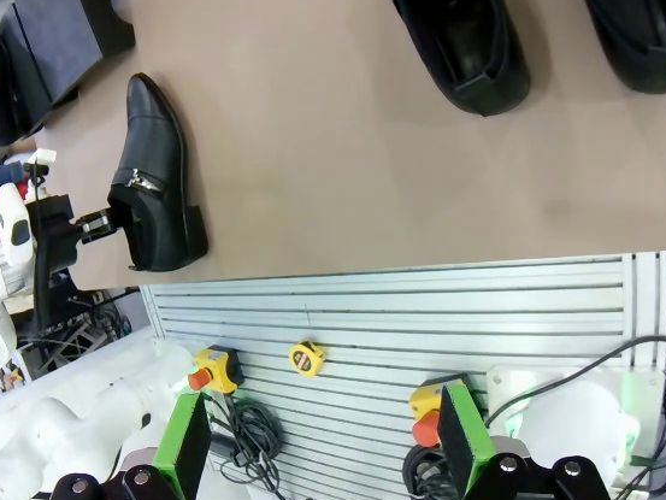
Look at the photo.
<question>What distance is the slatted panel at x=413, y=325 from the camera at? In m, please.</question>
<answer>Approximately 0.605 m.</answer>
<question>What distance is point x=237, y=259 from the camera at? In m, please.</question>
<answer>Approximately 0.563 m.</answer>
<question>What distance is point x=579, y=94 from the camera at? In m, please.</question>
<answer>Approximately 0.294 m.</answer>
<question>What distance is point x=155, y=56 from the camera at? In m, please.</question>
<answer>Approximately 0.542 m.</answer>
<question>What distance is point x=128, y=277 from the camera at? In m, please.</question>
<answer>Approximately 0.751 m.</answer>
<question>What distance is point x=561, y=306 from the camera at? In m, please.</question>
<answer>Approximately 0.475 m.</answer>
